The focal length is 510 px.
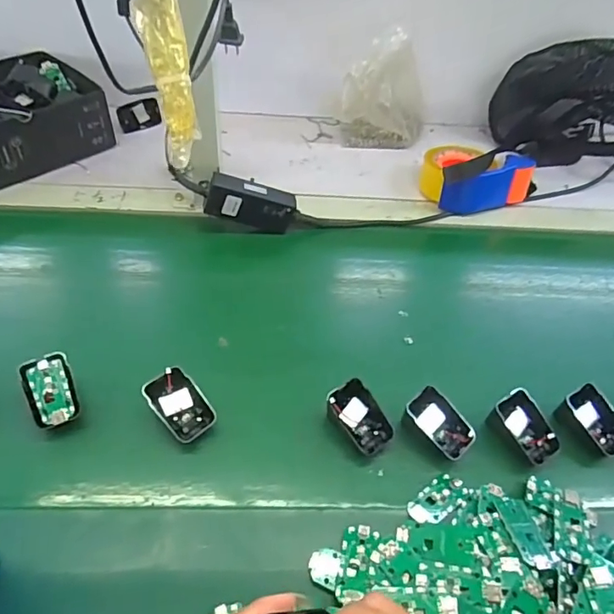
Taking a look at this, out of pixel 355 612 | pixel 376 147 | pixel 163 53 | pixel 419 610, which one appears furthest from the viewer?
pixel 376 147

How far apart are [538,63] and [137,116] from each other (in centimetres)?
66.2

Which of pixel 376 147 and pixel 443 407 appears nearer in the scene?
pixel 443 407

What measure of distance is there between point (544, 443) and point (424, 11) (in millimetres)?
704

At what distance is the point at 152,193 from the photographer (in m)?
0.731

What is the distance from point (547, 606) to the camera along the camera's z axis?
15.28 inches

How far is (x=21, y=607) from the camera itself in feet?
1.256

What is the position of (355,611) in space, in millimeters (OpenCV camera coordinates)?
(26, 160, 266)

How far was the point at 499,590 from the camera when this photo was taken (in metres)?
0.395

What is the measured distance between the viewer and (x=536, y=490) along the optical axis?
1.550ft

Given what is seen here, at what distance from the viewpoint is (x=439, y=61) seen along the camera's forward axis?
34.02 inches

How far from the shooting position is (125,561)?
0.413 meters

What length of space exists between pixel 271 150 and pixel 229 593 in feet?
2.117

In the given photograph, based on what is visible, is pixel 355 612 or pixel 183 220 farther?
pixel 183 220

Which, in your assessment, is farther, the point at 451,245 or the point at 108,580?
the point at 451,245

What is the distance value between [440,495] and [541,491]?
0.313ft

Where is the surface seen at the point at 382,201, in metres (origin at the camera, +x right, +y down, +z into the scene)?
(0.113, -0.158, 0.756)

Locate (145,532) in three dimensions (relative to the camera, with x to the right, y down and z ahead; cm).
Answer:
(-13.6, 18.9, 42.6)

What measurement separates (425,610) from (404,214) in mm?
510

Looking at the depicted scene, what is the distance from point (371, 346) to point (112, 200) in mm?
420

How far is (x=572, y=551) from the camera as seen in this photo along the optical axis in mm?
429

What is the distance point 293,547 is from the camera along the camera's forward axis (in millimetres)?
429

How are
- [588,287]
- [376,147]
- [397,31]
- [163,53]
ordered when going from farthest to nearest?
[376,147] > [397,31] > [588,287] > [163,53]
